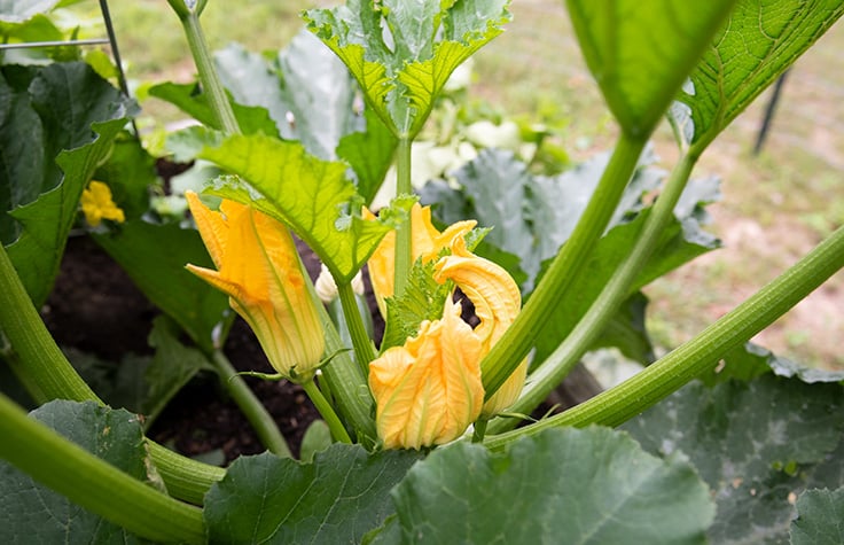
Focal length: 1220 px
Less than 0.96 m between the lens and the small green leaflet at x=302, y=199? Yes or no?
Answer: Yes.
For this image, determine the depth of pixel x=740, y=37. Use a full sentence.
Answer: Along the camera's viewing axis, pixel x=740, y=37 is 0.769 m out.
So how far away from us is pixel x=764, y=9 in this picture? Use a full sentence.
Answer: Pixel x=764, y=9 lies at roughly 0.754 m from the camera.
Relative to the camera, is pixel x=36, y=140 nearer than pixel x=474, y=269? Yes or no?
Answer: No.
Any idea how far pixel x=764, y=9 is from the small green leaflet at x=302, y=199? Use a full sentence.
Answer: The direct distance between pixel x=764, y=9 and the small green leaflet at x=302, y=199 works out to 0.316 m.
Between pixel x=474, y=269 and pixel x=740, y=37, how far is it? Use a full sentence.
Answer: Taking depth into account, pixel x=740, y=37 and pixel x=474, y=269 are 0.233 m apart.
